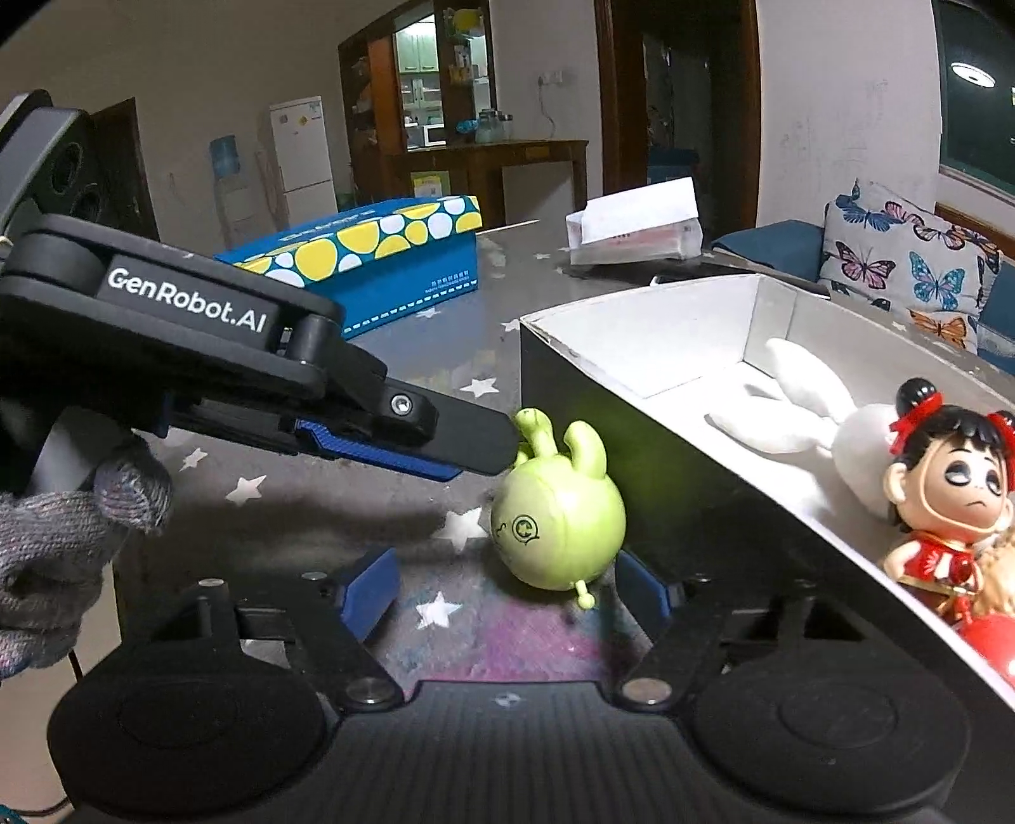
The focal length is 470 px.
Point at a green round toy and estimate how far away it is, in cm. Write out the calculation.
Position in the image: (558, 521)
Endpoints: (541, 588), (583, 421)
Apparent size = √((583 − 541)² + (588 − 421)²) = 172 px
True size ≈ 6.0 cm
Distance from the camera = focal length × true size ÷ apparent size = 470 × 6.0 ÷ 172 = 16.4 cm
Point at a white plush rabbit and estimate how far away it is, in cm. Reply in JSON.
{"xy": [819, 416], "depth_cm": 20.4}
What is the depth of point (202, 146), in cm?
307.8
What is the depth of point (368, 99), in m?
3.434
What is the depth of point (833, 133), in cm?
123.9
